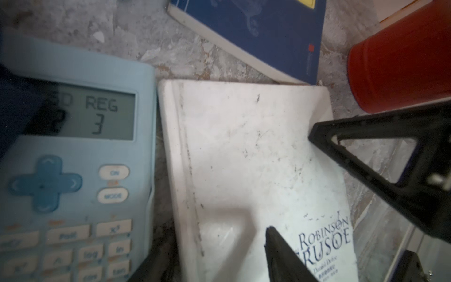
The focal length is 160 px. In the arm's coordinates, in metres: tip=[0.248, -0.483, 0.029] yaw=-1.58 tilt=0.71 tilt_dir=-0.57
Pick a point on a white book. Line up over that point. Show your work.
White book: pixel (243, 151)
Going straight down, the gripper lands at: (219, 236)
Gap right in the image ≈ 0.016 m
Gap up in the image ≈ 0.048 m
Image right, in the arm's axes = (cos(yaw), sin(yaw)) = (cos(-1.58), sin(-1.58)) = (-0.009, -1.000)
Image up, in the arm's axes = (-sin(yaw), cos(yaw)) = (1.000, -0.009)
Move = gap right × image right + gap up × image up = 0.016 × (-0.009, -1.000) + 0.048 × (1.000, -0.009) = (0.048, -0.016) m
Goal = tip + move = (0.248, -0.483) + (0.048, -0.016) = (0.296, -0.499) m
Length of the move = √(0.048² + (-0.016)²) = 0.051 m
Lined up before the move (within 0.02 m)? 0.051 ≥ 0.02, so no
